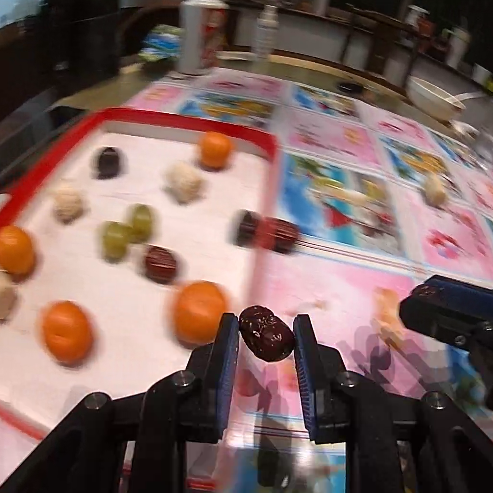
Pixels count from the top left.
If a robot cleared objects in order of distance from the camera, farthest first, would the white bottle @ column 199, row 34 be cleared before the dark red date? Yes
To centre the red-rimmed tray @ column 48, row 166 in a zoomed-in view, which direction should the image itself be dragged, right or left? Right
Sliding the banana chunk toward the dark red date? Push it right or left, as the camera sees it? Left
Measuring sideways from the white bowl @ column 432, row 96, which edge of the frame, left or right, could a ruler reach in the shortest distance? Right
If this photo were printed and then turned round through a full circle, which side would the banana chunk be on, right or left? Right
